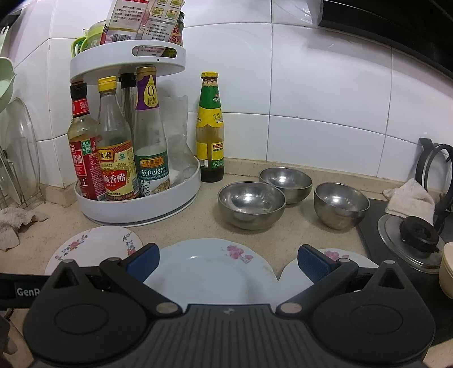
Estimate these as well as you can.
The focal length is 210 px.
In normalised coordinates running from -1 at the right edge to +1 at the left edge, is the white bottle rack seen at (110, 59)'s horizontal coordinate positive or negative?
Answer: positive
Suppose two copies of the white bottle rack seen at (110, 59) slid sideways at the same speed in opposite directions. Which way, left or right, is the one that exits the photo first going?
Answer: left
